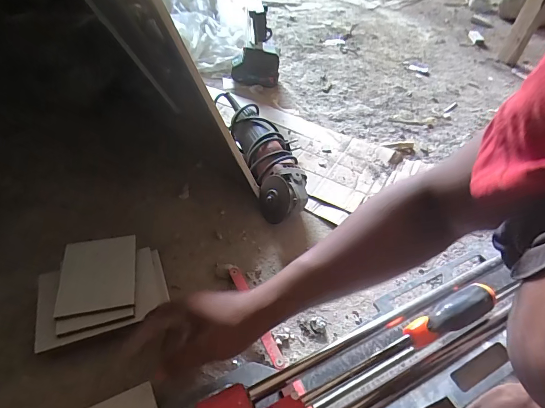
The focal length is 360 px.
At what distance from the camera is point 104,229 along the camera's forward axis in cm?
56.8

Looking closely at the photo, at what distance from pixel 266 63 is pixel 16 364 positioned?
2.509 ft

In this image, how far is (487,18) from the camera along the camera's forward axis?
4.927ft

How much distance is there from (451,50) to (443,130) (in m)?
0.542

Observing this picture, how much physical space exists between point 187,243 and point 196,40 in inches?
28.75

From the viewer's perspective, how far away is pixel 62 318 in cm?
40.0

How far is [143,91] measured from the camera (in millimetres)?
721

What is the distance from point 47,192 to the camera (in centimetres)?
60.9

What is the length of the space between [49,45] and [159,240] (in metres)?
0.435

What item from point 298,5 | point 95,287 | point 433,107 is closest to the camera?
point 95,287

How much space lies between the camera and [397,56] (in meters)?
1.148

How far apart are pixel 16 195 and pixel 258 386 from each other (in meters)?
0.522

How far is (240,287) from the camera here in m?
0.483

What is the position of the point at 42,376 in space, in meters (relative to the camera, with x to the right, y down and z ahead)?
(-0.262, 0.196, 0.406)

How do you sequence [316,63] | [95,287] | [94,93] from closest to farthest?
[95,287]
[94,93]
[316,63]

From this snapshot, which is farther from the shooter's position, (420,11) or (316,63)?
(420,11)

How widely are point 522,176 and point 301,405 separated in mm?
253

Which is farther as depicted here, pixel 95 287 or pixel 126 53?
pixel 126 53

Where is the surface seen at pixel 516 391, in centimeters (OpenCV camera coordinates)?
(27.5, 21.2, 40.3)

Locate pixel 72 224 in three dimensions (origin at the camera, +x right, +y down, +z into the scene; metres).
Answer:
(-0.324, 0.032, 0.576)

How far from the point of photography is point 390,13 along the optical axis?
1.426 meters

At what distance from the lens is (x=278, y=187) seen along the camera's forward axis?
556mm

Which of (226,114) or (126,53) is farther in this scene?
(226,114)
